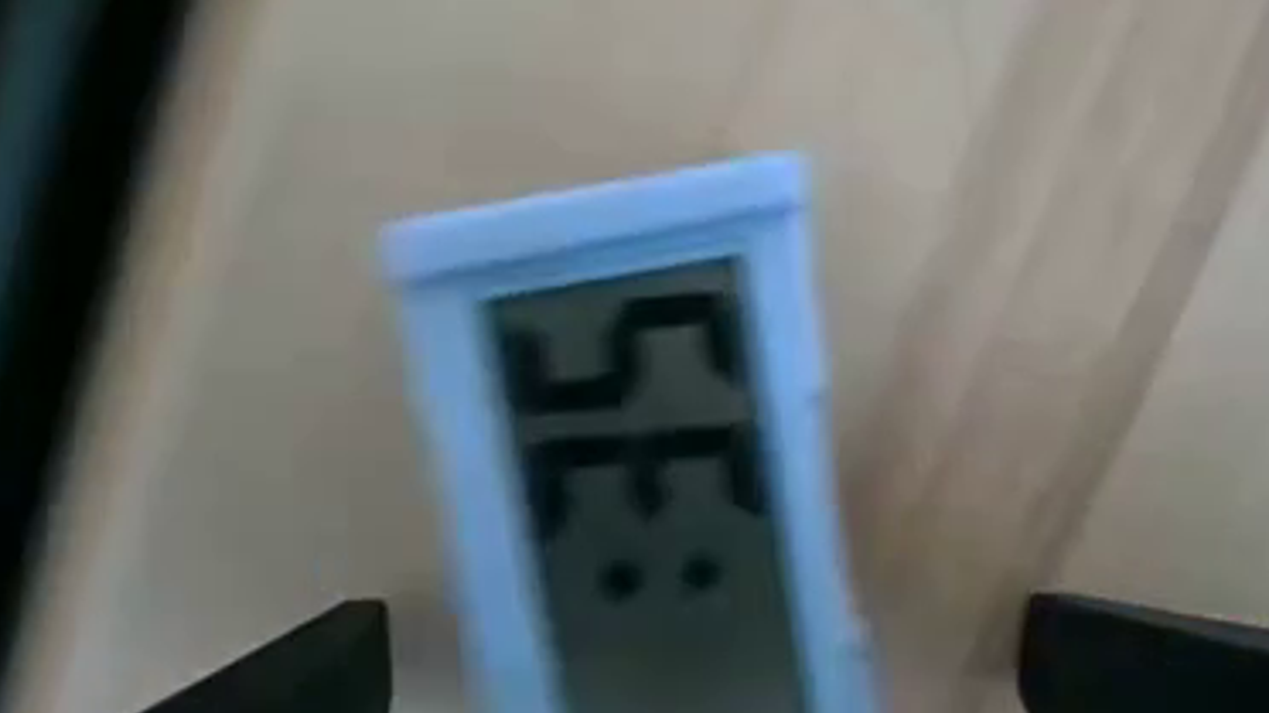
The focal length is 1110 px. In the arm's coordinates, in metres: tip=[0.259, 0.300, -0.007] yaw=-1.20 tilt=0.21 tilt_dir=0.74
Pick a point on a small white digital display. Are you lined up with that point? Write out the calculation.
Small white digital display: pixel (656, 520)
Spot straight below the gripper: (721, 646)
Offset right in the image: about -0.006 m
Offset up in the image: about 0.015 m
Image right, in the arm's axes = (cos(yaw), sin(yaw)) = (cos(-1.20), sin(-1.20)) = (0.362, -0.932)
Image up, in the arm's axes = (-sin(yaw), cos(yaw)) = (0.932, 0.362)
Move = offset right * image right + offset up * image up = -0.006 * (0.362, -0.932) + 0.015 * (0.932, 0.362) = (0.012, 0.011) m
Target = tip + move = (0.259, 0.300) + (0.012, 0.011) = (0.271, 0.311) m
Distance to move = sqrt(0.012^2 + 0.011^2) = 0.016 m
Lined up (within 0.02 m)? 0.016 < 0.02, so yes
